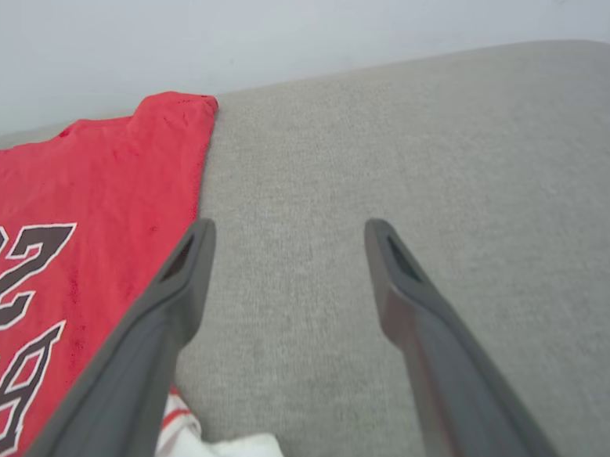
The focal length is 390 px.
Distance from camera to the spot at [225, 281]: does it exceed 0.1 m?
Yep
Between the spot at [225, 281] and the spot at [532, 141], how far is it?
0.228 m
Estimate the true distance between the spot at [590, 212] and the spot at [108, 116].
0.618 m
